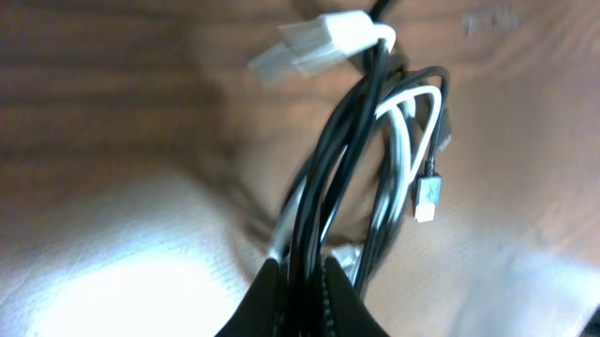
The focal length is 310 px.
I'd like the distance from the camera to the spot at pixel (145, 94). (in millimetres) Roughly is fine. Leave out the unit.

114

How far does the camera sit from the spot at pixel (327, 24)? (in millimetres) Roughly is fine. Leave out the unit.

153

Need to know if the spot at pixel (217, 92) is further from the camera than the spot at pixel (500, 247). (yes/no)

No.

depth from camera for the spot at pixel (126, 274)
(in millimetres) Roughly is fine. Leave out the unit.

117

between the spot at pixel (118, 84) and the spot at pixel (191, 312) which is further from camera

spot at pixel (191, 312)

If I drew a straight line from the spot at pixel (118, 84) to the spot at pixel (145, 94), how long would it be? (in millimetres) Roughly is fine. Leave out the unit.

9

